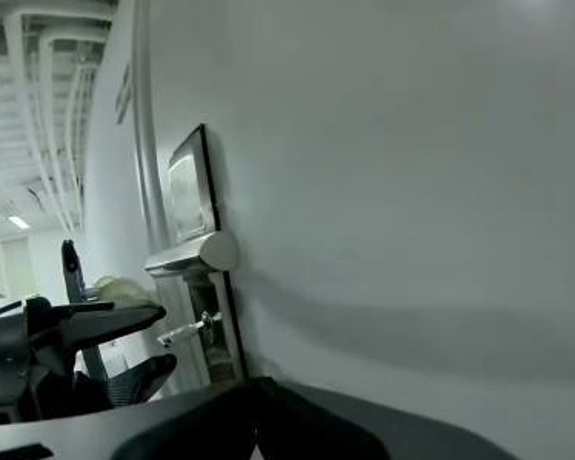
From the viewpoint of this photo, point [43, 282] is 2531mm away.
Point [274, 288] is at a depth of 172mm.
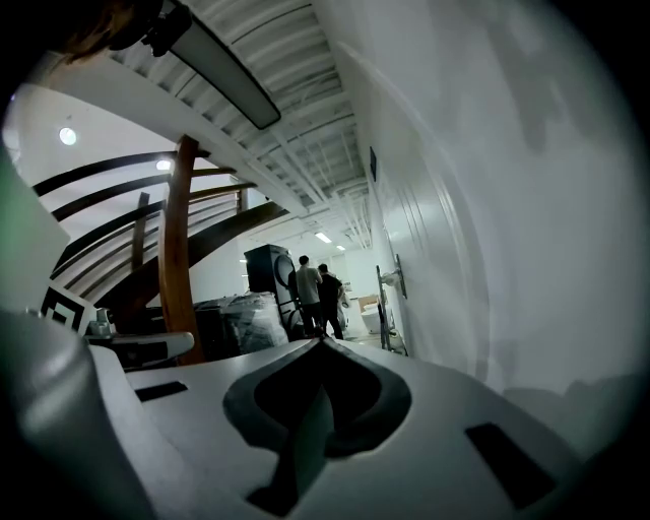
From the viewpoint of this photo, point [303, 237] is 4213mm away.
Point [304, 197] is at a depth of 2560mm.
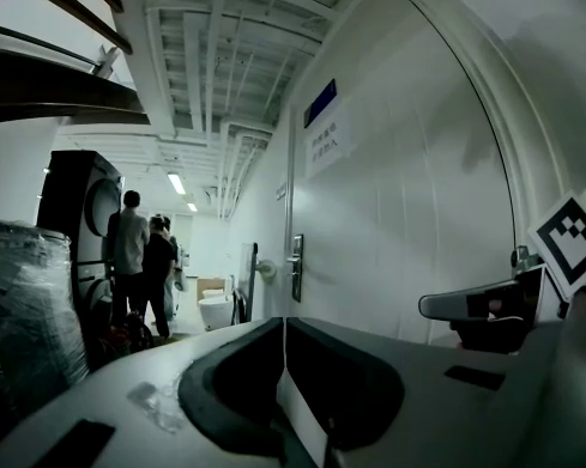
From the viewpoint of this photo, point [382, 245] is 456mm away.
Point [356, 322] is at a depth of 506mm.
